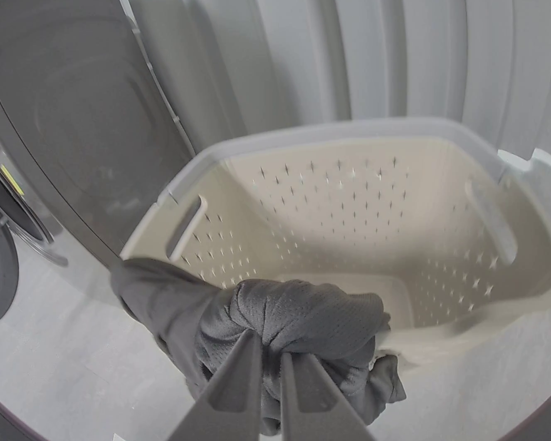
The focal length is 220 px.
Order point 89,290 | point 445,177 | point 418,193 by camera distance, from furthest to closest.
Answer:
point 89,290, point 418,193, point 445,177

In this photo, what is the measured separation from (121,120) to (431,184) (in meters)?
0.574

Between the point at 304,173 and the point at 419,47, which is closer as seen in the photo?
the point at 304,173

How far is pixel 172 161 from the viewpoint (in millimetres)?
511

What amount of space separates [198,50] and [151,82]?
0.695 ft

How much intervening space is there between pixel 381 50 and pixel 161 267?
673mm

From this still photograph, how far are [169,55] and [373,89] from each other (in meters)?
0.606

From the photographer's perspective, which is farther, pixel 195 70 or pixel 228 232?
pixel 195 70

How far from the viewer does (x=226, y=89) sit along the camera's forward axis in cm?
57.8

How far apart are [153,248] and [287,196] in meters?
0.231

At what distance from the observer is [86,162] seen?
289 millimetres

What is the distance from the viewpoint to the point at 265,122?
0.657 m

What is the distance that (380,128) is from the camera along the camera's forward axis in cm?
26.3

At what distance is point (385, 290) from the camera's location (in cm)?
44.0

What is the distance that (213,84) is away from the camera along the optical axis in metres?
0.589

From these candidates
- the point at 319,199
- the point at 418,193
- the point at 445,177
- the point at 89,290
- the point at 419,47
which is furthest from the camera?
the point at 89,290

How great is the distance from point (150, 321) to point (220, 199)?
0.242 m

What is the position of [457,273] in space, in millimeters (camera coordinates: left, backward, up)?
(-245, -235, -72)

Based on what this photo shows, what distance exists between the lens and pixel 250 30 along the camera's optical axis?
48.1 cm

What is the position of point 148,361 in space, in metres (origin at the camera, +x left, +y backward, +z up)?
(0.326, -0.448, -0.371)

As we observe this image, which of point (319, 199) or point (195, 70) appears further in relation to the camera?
point (195, 70)

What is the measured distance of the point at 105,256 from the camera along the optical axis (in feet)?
1.062

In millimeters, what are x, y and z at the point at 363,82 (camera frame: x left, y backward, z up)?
(-258, -533, 398)
